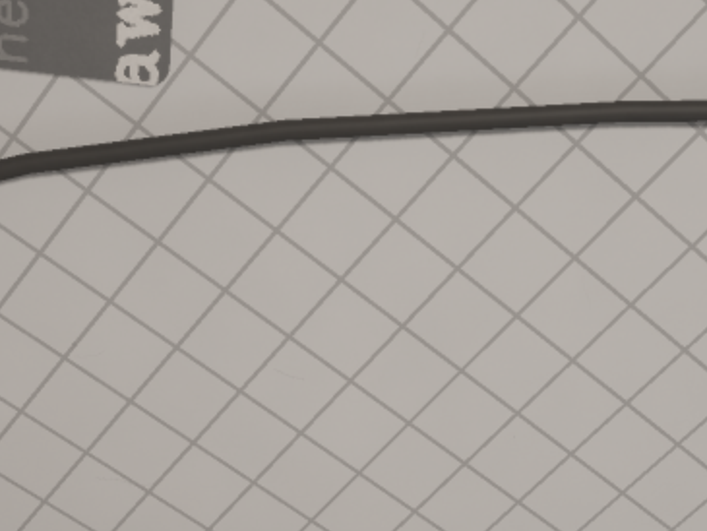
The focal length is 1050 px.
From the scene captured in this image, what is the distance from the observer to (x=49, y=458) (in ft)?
0.72

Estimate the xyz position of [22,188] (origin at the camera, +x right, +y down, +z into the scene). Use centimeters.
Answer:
(-6.2, -1.4, 19.6)

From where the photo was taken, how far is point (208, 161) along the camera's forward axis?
0.20 metres

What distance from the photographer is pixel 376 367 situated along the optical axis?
21.4cm

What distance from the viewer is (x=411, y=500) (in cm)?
22.8

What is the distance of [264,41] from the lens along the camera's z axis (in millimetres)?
188

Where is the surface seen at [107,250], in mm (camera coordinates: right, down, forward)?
(-47, -3, 202)

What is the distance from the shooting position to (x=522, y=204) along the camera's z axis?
20.2 cm

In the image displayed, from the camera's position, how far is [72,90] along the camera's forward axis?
0.19 m

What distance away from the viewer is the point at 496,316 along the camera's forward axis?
0.21m

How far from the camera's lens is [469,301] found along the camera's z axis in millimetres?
209

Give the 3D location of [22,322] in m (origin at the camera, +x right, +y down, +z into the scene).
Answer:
(-0.066, 0.011, 0.206)
